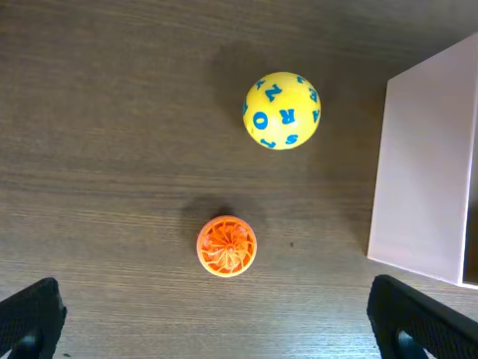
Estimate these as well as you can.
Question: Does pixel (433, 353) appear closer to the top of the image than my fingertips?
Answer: no

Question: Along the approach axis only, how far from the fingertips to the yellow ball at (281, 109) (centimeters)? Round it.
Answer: 18 centimeters

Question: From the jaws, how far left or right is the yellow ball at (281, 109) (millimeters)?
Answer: right 49 millimeters

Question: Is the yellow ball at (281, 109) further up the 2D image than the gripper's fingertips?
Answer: yes

